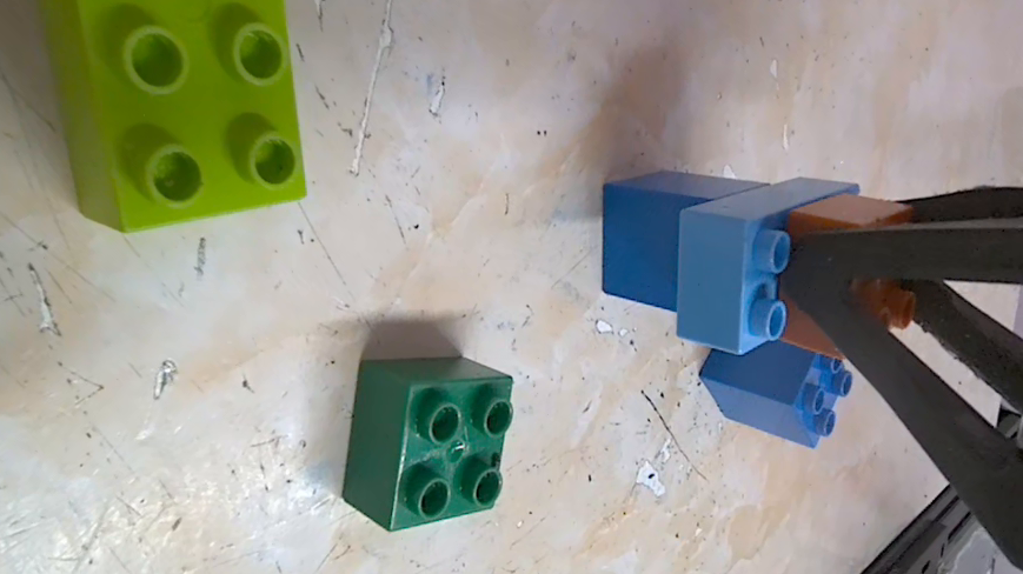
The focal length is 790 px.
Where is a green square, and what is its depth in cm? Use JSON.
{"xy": [430, 419], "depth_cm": 16.8}
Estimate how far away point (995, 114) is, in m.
0.51
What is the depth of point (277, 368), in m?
0.17
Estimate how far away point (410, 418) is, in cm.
17.0
